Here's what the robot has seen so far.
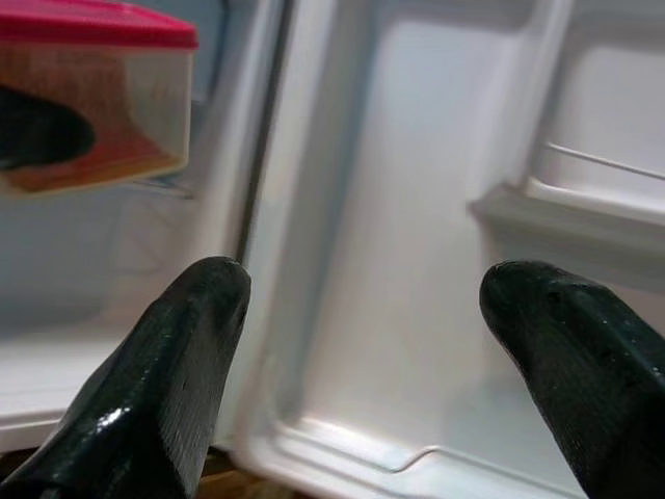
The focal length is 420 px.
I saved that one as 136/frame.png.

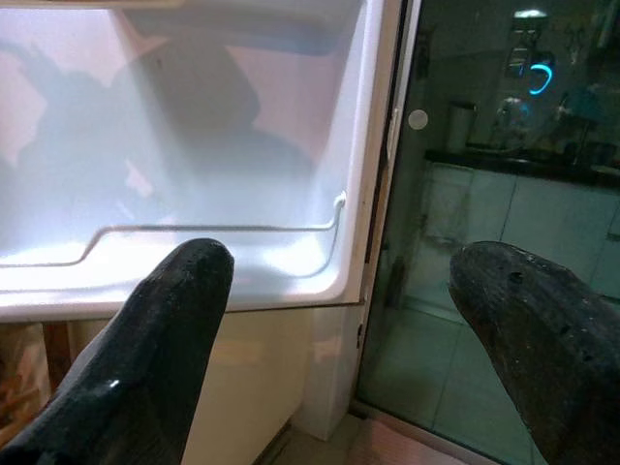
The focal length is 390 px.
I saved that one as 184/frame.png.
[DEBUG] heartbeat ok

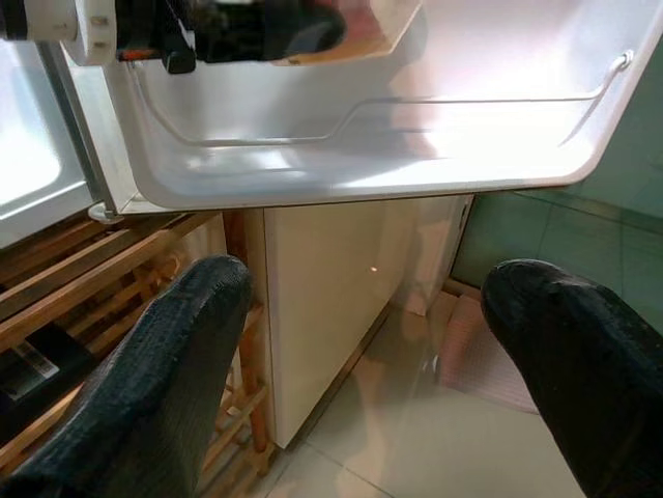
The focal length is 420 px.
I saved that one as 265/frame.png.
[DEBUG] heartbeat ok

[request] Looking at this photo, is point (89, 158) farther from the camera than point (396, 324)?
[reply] No
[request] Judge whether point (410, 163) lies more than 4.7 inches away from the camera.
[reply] Yes
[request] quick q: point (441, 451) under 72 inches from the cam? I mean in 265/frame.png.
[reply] Yes
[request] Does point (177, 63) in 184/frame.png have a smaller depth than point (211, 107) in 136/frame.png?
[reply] Yes
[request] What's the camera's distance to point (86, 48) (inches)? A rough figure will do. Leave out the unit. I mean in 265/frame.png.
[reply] 7
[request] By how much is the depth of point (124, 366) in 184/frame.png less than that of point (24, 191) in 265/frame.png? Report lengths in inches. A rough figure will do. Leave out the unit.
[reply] 9
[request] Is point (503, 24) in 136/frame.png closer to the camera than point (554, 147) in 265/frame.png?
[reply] Yes
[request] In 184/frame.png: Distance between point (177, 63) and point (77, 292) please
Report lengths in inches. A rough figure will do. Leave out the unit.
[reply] 7
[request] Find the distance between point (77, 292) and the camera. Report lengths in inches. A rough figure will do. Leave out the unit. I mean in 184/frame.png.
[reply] 10
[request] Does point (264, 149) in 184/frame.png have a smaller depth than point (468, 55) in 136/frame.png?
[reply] No
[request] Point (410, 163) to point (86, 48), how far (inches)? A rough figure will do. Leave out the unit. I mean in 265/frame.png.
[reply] 7
